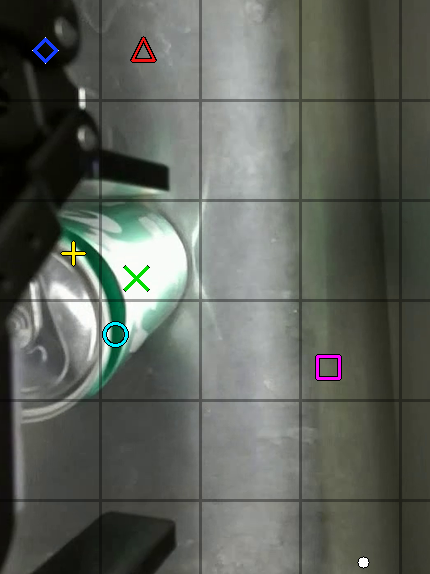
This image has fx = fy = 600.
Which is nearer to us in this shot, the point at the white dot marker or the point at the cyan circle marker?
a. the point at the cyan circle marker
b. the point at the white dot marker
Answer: a
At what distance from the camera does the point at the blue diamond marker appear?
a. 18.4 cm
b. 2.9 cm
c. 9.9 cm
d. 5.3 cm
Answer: c
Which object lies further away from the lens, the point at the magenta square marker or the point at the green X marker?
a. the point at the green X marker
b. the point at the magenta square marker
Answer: b
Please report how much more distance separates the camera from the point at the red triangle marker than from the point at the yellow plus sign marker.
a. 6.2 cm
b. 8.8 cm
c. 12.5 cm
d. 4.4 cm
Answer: b
